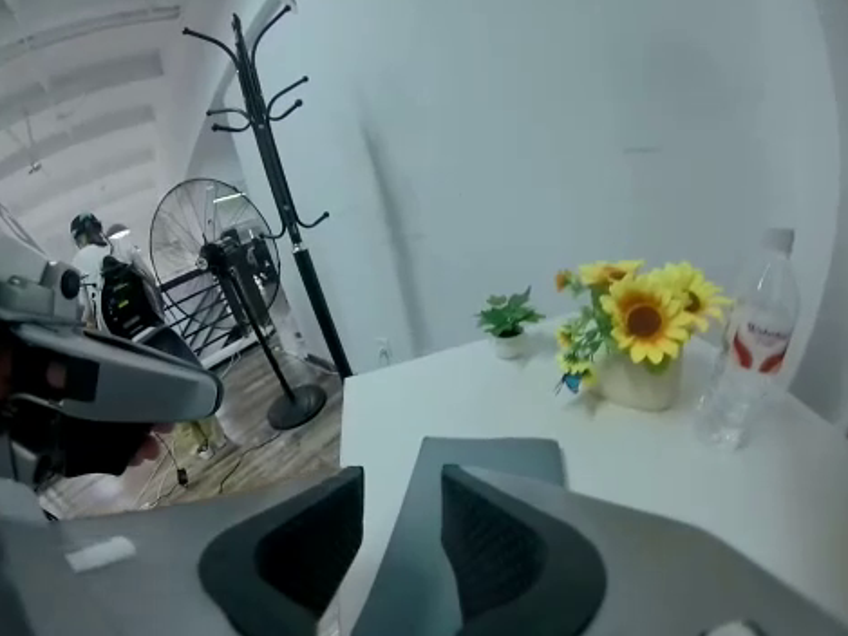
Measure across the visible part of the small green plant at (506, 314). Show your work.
Real span ≈ 8.8 cm
Opposite edges: (478, 324), (531, 306)
Span in the image = sqrt((531 - 478)^2 + (324 - 306)^2) = 56 px
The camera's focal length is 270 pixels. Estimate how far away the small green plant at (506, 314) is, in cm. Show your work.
Distance = focal length * real span / span in the image = 270 * 8.8 / 56 = 42.4 cm
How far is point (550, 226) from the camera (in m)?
0.615
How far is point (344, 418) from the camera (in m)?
0.397
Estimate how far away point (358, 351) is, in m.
1.534
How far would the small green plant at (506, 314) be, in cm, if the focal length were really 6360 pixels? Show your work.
Distance = focal length * real span / span in the image = 6360 * 8.8 / 56 = 999.4 cm
